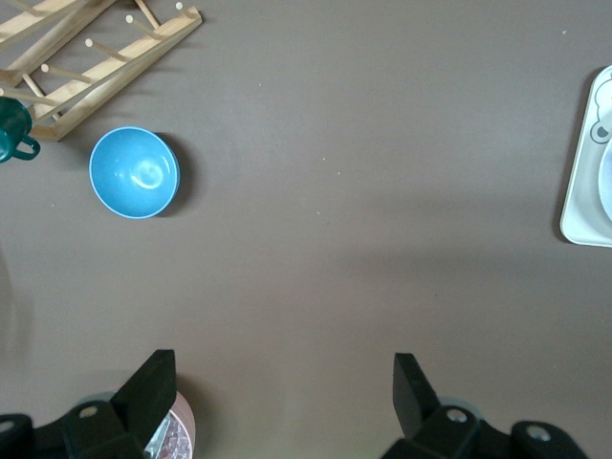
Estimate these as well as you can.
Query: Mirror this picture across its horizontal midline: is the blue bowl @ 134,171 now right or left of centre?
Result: left
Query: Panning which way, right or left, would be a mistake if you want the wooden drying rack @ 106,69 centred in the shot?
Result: right
